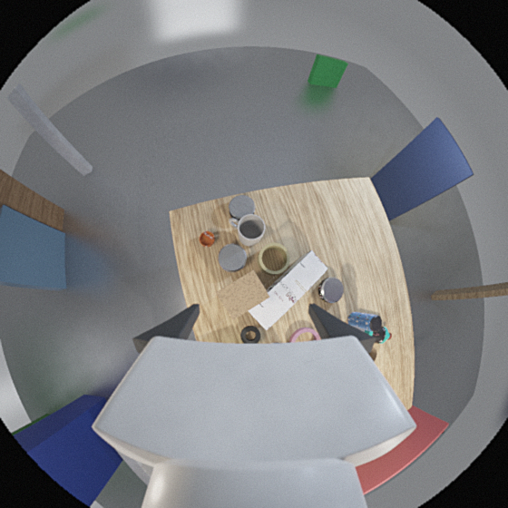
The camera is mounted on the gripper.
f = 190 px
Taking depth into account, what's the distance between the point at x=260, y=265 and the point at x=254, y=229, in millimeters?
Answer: 126
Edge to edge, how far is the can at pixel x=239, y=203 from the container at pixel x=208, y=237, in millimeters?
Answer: 84
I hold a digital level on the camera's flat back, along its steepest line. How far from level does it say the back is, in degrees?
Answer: 12
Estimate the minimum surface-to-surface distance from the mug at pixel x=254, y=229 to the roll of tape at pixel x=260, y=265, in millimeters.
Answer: 23
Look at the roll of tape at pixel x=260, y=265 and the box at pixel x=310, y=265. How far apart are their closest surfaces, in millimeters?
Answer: 10
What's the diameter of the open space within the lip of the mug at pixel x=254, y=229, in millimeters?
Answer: 71
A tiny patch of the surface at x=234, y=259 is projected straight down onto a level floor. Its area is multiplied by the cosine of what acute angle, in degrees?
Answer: 0
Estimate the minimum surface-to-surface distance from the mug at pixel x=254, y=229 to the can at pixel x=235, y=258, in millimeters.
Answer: 14
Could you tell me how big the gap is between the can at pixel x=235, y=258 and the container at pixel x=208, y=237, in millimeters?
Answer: 34
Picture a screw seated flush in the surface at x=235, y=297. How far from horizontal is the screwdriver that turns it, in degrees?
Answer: 90
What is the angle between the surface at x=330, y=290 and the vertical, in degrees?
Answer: 90
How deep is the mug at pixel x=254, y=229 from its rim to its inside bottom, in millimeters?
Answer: 77
